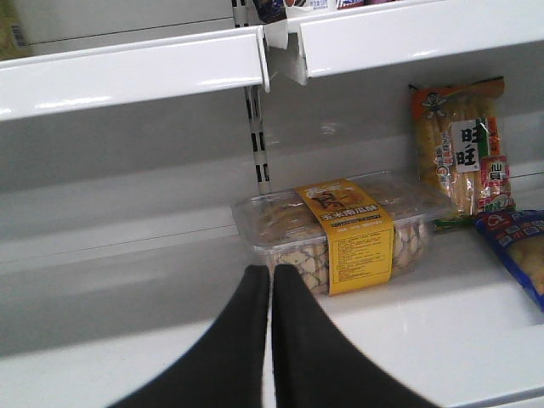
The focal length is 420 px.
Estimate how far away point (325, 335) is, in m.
0.080
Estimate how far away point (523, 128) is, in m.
0.642
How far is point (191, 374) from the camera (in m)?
0.066
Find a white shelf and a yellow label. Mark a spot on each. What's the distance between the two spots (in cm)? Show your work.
White shelf: pixel (128, 280), depth ≈ 57.5 cm
Yellow label: pixel (348, 234), depth ≈ 43.6 cm
Offset across the image ≈ 28.8 cm
Depth offset = 57.5 − 43.6 = 13.9 cm
Total distance = √(offset across the image² + depth offset²) = √(28.8² + 13.9²) = 32.0 cm
